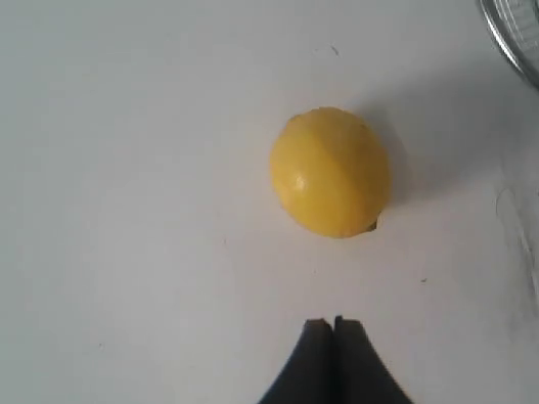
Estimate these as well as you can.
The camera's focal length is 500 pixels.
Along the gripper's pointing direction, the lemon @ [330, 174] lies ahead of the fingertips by 11.7cm.
